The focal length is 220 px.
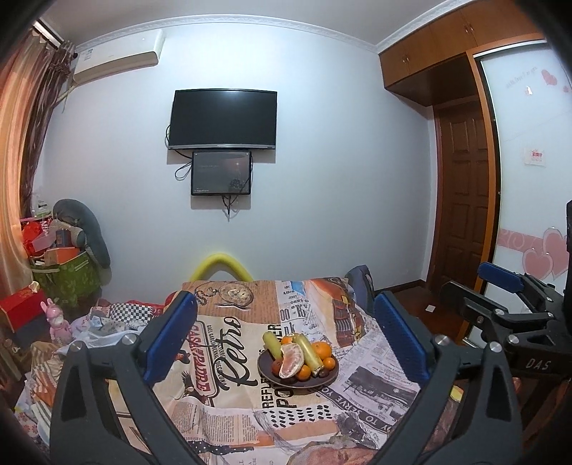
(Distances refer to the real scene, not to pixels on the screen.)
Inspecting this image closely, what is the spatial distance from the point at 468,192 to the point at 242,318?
2.11 meters

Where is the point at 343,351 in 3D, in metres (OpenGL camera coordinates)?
(0.152, -0.323, -0.513)

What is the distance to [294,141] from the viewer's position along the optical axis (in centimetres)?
149.6

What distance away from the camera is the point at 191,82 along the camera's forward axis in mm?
1208

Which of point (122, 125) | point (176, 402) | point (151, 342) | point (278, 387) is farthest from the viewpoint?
point (122, 125)

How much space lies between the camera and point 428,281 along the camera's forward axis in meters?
2.01

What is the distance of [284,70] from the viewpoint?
1.37m

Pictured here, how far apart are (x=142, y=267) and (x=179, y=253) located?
321 mm

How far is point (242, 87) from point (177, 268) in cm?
137.8

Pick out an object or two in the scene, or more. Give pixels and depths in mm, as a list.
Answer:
- cloth [229,358]: 468 mm
- dark plate [304,383]: 393 mm

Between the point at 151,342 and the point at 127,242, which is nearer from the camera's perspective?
the point at 151,342

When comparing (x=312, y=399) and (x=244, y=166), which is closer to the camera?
(x=312, y=399)

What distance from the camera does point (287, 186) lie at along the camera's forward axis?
153.9cm

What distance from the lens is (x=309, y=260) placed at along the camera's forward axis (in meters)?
1.68

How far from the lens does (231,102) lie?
1265 mm

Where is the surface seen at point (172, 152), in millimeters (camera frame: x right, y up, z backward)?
(-773, 526, -1278)

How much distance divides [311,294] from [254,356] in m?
0.35

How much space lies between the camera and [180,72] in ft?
3.83
